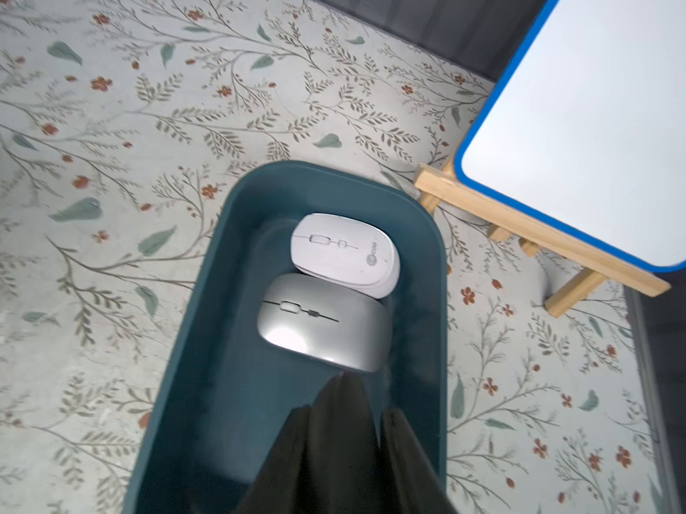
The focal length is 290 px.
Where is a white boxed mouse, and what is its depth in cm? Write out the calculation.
Location: (343, 251)
Edge pixels: (293, 233), (399, 271)
Size in pixels = √((399 - 293)² + (271 - 233)²) = 113 px
Actual size ≈ 9.4 cm
Depth = focal length × actual size / size in pixels = 290 × 9.4 / 113 = 24.1 cm
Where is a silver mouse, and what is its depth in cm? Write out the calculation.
Location: (323, 320)
Edge pixels: (263, 300), (390, 342)
Size in pixels = √((390 - 263)² + (342 - 300)²) = 134 px
Actual size ≈ 10.6 cm
Depth = focal length × actual size / size in pixels = 290 × 10.6 / 134 = 22.9 cm
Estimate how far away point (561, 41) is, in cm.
16.1
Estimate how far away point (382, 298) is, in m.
0.257
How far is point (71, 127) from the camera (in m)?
0.255
